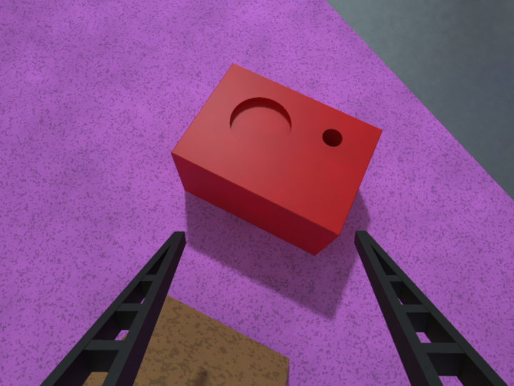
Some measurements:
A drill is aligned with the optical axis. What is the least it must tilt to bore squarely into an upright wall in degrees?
Approximately 68 degrees.
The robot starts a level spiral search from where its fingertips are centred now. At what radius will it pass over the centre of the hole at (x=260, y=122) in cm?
Approximately 8.5 cm.
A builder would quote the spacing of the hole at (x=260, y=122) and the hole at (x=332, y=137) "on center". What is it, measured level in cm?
Approximately 4.5 cm.
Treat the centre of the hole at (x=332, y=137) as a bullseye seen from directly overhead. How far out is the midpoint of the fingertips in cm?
Approximately 8.9 cm.
